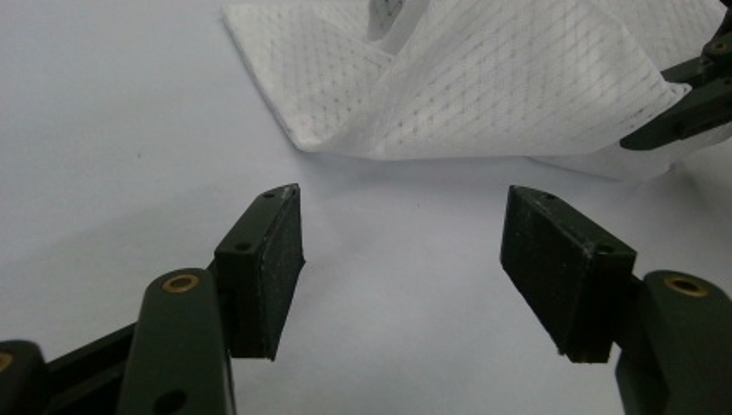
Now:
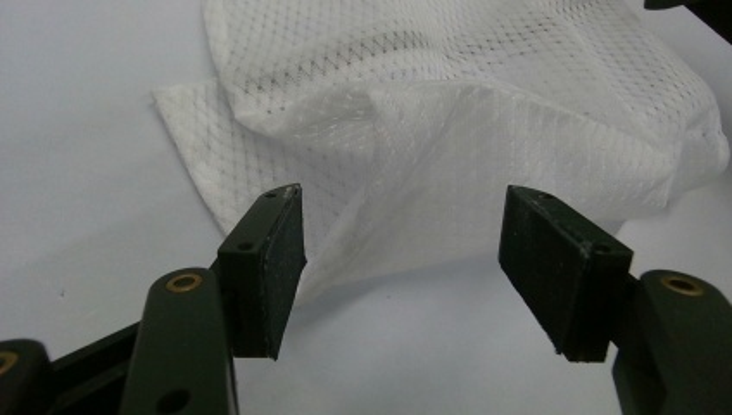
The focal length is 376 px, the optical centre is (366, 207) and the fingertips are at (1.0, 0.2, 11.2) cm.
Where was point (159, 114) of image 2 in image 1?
[228, 28]
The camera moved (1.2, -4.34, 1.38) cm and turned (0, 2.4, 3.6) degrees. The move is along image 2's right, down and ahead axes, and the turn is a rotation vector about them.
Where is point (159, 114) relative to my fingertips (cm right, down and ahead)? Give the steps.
In image 1: (228, 28)
Lens distortion: small
With the camera's turn undone = (228, 28) rotated by (0, -2.4, -3.6) degrees = (199, 35)
Disparity in y = 35 - 114 = -79 px
Pixels from centre = 35 - 207 = -172 px
Depth = (focal length × move down - pixels from centre × move ahead) / disparity = (376 × (-4.34) - (-172) × 1.38) / (-79) = (-1631.84 - (-237.36)) / (-79) = -1394.48 / (-79) = 17.7 cm
Right of the camera = (x - centre x) × depth / focal length = (159 - 366) × 17.7 / 376 = -9.7 cm
Down from the camera = (y - centre y) × depth / focal length = (114 - 207) × 17.7 / 376 = -4.4 cm
Offset = (right, down, depth) - fingertips = (-9.7, -4.4, 17.7) - (1.0, 0.2, 11.2) = (-10.7, -4.6, 6.5) cm
Between the fingers? no
